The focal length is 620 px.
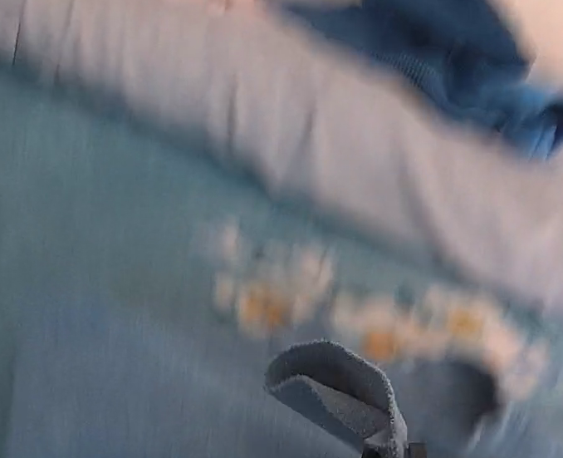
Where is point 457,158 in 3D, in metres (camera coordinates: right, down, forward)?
(0.118, -0.050, 0.410)

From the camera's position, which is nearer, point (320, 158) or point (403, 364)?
point (403, 364)

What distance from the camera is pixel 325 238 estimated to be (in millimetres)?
381

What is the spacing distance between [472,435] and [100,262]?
191mm

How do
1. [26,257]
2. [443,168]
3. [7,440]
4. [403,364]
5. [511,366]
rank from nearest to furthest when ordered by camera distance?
[7,440] → [26,257] → [403,364] → [511,366] → [443,168]

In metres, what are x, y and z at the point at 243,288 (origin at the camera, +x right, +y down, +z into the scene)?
(-0.019, 0.030, 0.315)

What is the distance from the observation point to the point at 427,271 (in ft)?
1.311

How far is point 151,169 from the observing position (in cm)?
35.5

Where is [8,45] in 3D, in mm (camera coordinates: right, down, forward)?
(-175, -117, 353)

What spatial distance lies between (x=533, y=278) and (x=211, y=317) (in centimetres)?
23.7

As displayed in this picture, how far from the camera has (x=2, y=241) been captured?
263 mm

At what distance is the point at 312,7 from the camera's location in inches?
21.87

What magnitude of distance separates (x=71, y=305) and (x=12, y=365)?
4.3 centimetres

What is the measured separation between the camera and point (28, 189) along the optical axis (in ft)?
0.972

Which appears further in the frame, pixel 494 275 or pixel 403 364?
pixel 494 275

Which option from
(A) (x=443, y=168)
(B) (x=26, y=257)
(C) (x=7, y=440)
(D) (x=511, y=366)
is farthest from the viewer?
(A) (x=443, y=168)

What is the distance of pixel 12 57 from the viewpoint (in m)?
0.363

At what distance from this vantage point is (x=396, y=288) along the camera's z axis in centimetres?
37.1

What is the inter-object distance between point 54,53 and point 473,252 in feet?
0.981

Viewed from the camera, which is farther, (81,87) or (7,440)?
(81,87)

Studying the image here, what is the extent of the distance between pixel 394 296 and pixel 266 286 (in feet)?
0.282

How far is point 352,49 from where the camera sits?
1.619 ft

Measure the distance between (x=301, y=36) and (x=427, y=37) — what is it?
0.513 feet
